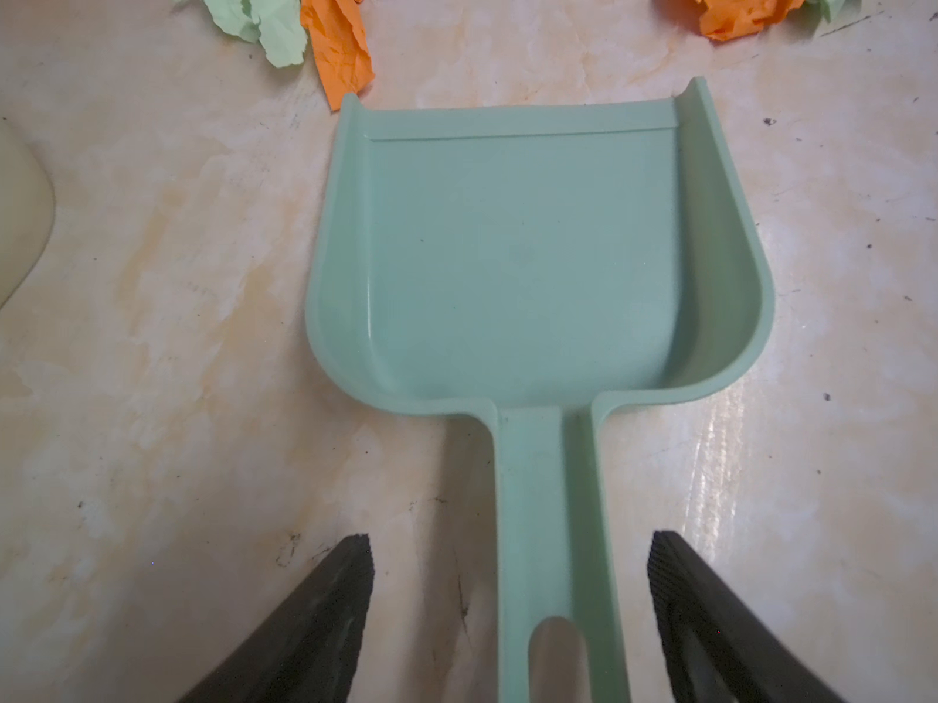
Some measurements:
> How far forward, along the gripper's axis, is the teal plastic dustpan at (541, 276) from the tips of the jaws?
roughly 3.2 inches
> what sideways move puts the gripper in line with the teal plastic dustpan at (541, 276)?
0.6 inches to the right
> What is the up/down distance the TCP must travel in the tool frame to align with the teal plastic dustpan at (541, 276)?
1.5 inches up
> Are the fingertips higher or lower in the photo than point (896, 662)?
higher
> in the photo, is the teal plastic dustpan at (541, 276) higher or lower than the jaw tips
higher
